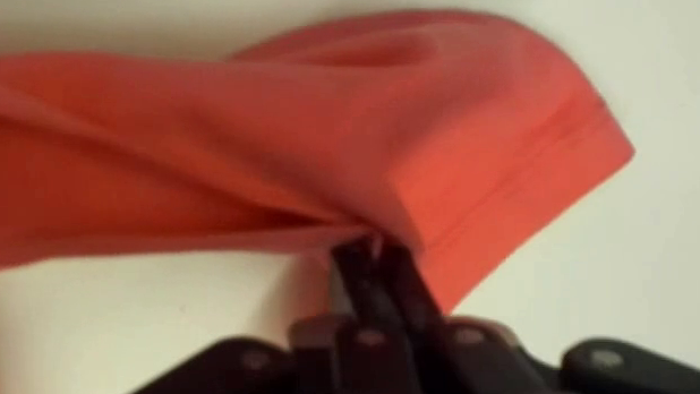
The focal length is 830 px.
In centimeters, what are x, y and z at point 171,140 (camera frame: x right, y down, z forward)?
(-3.2, -1.0, 14.8)

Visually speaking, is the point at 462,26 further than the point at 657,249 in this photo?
No

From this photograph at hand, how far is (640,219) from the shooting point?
237mm

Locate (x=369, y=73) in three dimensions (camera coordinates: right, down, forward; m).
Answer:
(0.003, -0.024, 0.164)

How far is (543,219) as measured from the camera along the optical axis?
207 mm

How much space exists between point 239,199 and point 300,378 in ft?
0.15

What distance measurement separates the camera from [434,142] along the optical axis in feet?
0.58

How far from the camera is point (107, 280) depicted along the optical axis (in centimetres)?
17.6

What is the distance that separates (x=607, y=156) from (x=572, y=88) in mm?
22

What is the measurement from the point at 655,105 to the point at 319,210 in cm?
10.1

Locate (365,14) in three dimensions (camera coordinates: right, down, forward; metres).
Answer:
(0.003, -0.038, 0.175)

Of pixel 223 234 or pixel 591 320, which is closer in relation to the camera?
pixel 223 234

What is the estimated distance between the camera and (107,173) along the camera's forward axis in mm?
148

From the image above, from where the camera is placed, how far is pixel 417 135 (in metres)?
0.17

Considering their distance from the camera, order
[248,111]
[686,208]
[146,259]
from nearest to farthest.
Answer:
[248,111], [146,259], [686,208]

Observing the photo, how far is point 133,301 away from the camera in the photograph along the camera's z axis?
0.18 meters

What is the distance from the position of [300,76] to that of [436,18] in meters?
0.04

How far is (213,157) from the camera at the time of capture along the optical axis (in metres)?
0.15

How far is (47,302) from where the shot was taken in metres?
0.17

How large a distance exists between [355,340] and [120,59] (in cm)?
6.4

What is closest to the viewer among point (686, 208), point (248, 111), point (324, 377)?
point (324, 377)

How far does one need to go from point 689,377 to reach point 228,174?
81mm
